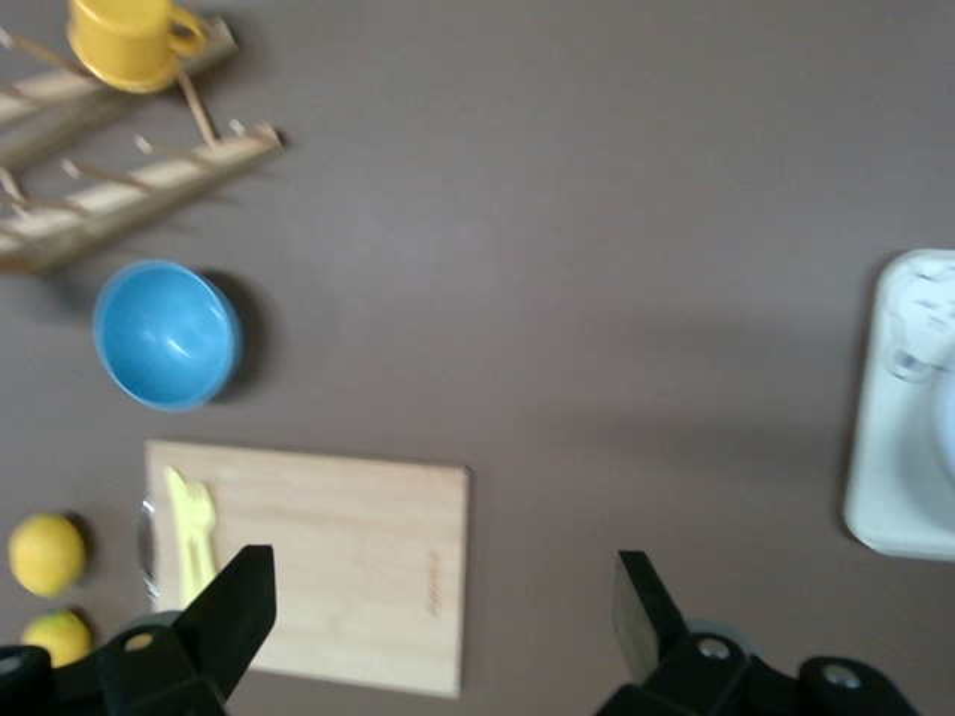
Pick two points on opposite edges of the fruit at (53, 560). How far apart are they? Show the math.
Real span ~ 7.8 cm
Edges: (19, 526), (74, 581)
Span in pixels = sqrt((74 - 19)**2 + (581 - 526)**2) = 78 px
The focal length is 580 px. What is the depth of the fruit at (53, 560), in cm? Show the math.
Distance from the camera = focal length * real span / span in pixels = 580 * 7.8 / 78 = 58.0 cm
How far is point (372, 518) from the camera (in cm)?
56.3
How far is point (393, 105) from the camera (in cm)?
52.4
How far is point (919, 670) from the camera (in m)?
0.532
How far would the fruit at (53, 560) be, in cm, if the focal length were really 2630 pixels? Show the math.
Distance from the camera = focal length * real span / span in pixels = 2630 * 7.8 / 78 = 263.0 cm
